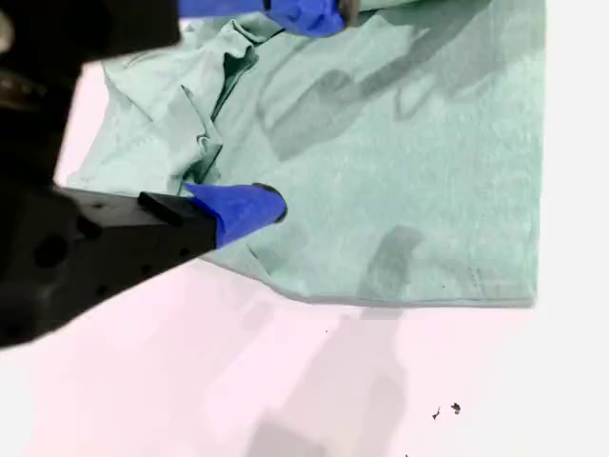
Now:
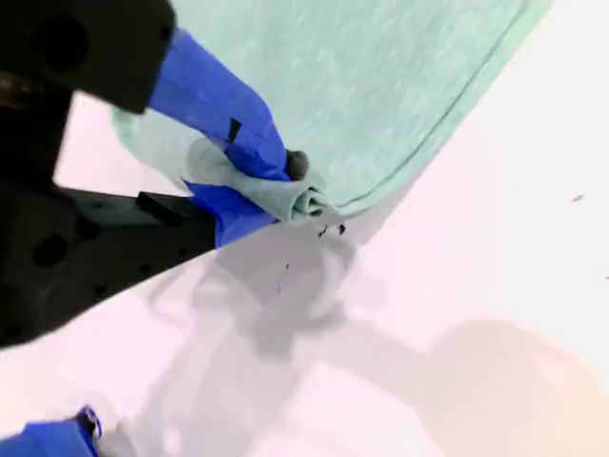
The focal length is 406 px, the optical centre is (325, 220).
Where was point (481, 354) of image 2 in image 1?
out of view
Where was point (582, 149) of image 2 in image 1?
out of view
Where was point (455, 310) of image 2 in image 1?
out of view
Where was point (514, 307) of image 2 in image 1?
out of view
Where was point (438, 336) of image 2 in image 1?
out of view
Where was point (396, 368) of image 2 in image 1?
out of view
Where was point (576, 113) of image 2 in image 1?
out of view
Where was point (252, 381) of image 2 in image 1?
out of view
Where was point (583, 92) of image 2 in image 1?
out of view
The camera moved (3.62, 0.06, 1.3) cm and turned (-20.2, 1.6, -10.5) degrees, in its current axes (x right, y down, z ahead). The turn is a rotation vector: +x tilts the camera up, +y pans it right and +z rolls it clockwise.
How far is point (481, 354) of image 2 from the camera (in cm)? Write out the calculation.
In image 1: out of view, so can't triangulate
Depth by eye ≈ 12.0 cm
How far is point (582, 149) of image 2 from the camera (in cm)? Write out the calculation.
In image 1: out of view, so can't triangulate
Depth by eye ≈ 11.5 cm
